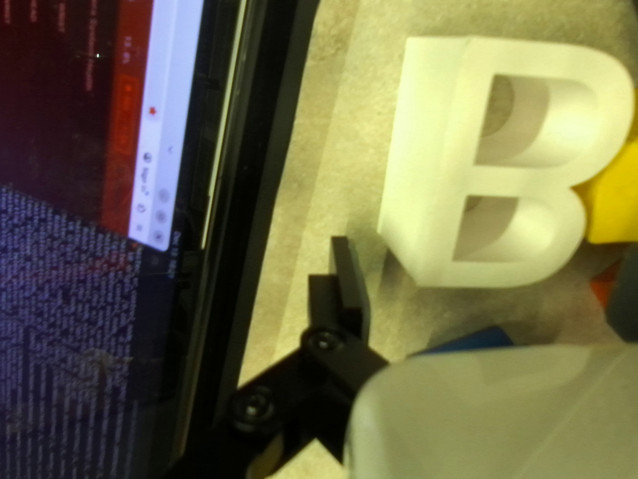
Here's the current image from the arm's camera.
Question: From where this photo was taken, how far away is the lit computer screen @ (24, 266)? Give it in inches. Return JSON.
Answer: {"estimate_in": 6.7}

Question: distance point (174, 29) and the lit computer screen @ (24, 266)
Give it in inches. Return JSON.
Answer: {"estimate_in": 4.2}

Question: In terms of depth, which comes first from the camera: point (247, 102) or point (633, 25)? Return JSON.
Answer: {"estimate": "point (247, 102)"}

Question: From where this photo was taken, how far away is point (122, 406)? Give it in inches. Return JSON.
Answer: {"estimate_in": 6.7}

